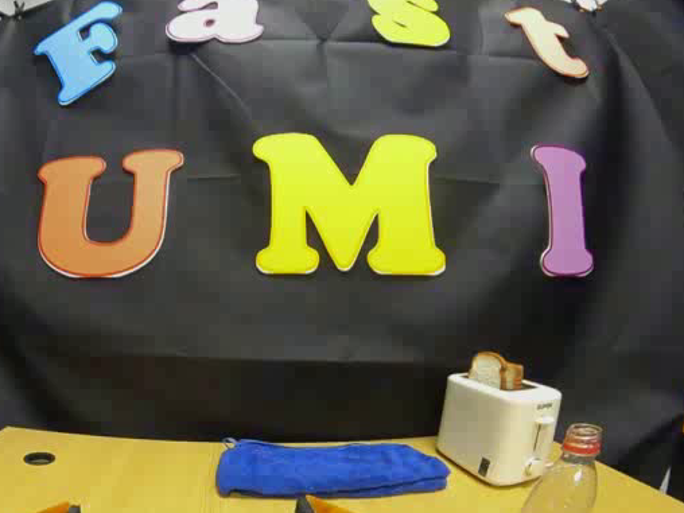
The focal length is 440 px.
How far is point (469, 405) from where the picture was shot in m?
0.653

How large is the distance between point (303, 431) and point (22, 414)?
554 mm

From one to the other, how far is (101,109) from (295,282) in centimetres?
59.4

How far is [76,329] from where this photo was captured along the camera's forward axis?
0.638m

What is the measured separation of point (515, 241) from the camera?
81.3 centimetres

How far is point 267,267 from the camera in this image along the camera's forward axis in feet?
2.419

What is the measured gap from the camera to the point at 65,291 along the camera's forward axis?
654 millimetres

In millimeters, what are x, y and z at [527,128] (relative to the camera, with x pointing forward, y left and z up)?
(880, -440, 335)

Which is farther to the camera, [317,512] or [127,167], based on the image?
[127,167]

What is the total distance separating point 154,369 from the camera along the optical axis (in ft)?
2.168

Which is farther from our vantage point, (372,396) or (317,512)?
(372,396)

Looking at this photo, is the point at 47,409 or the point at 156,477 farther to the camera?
the point at 47,409

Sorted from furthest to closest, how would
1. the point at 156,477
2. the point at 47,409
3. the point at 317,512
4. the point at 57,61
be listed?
the point at 57,61 > the point at 47,409 > the point at 156,477 > the point at 317,512

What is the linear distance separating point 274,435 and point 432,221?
528mm

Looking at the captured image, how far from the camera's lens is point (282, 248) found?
0.748 meters

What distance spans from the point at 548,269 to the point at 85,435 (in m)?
0.980

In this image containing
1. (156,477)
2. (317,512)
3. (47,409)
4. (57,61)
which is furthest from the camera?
(57,61)

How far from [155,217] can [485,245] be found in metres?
0.618

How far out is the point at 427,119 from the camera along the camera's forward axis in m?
0.852

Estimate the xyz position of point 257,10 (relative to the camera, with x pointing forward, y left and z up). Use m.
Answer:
(0.910, 0.135, 0.708)

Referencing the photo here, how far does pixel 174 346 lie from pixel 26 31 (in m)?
1.063

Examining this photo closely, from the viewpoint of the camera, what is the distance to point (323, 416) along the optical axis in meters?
0.714

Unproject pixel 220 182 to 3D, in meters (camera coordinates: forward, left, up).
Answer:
(0.769, 0.216, 0.160)
